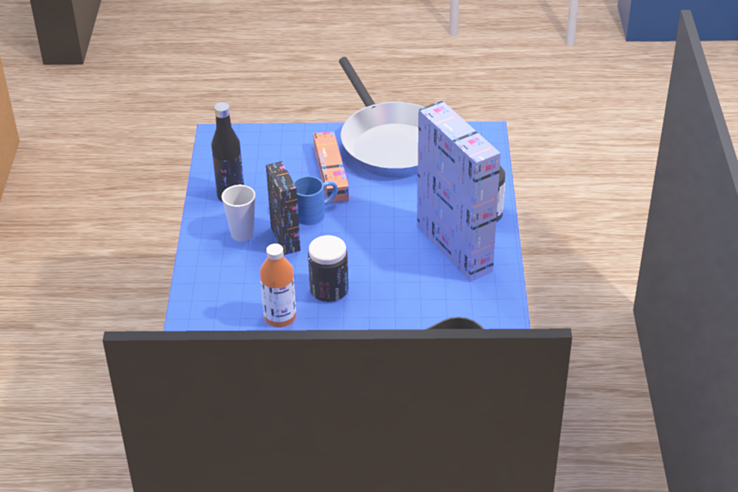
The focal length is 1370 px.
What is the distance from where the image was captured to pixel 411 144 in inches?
119.98

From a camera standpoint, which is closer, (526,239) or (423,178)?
(423,178)

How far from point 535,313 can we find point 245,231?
1.013m

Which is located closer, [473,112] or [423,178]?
[423,178]

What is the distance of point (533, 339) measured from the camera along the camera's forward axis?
6.914ft

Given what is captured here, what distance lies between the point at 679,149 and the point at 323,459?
1.138 meters

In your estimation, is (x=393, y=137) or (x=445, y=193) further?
(x=393, y=137)

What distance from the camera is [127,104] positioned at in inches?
166.41

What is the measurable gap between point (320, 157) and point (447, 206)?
0.391m

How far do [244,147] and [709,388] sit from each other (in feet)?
3.700

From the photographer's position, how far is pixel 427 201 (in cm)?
275.6

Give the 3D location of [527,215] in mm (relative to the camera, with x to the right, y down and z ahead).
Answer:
(441, -84, 3811)

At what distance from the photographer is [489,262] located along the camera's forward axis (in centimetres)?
271.4

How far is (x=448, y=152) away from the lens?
259.9cm

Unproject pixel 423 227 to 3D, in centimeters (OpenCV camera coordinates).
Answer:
(11.1, -3.7, 281.9)

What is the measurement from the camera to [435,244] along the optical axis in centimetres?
279.6

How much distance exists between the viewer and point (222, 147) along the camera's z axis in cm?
281.4
